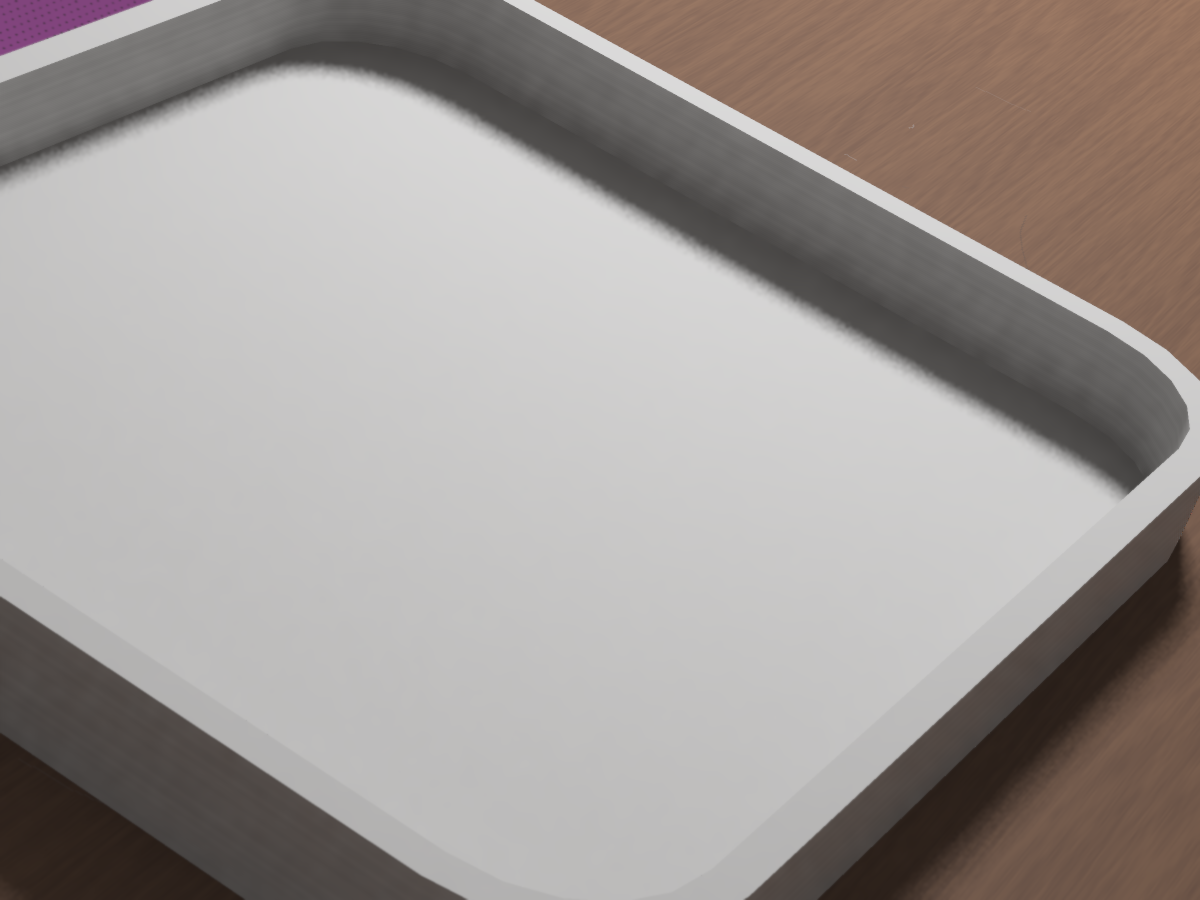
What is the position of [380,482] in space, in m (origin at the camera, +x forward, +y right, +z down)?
(0.589, -0.040, 0.006)

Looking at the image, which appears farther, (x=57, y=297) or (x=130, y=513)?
(x=57, y=297)

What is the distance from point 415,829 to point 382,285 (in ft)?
0.542

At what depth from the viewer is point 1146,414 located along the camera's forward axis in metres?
0.669

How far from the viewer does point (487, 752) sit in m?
0.532

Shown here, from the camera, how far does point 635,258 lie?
26.98 inches

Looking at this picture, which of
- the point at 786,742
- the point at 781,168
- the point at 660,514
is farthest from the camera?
the point at 781,168

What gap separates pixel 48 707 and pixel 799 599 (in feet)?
0.511

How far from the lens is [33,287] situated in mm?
610

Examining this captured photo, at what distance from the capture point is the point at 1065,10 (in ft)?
2.864

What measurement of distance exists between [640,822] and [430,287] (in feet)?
0.525

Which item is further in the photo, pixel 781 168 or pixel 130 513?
pixel 781 168

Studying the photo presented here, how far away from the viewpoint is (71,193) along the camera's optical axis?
2.108 feet

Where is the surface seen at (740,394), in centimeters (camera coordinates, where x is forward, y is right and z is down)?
(65.1, 2.8, -1.1)

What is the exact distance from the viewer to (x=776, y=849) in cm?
49.8

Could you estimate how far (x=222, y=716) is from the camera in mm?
487

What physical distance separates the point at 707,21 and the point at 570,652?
0.281 m

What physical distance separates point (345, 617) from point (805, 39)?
30.5 centimetres

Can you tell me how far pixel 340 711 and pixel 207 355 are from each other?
0.103m

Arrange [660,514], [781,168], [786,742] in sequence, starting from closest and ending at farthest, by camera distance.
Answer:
[786,742] → [660,514] → [781,168]

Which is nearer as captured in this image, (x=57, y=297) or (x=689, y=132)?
(x=57, y=297)

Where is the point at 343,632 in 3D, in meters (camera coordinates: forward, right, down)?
(0.548, -0.043, 0.031)

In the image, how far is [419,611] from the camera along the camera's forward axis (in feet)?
1.835
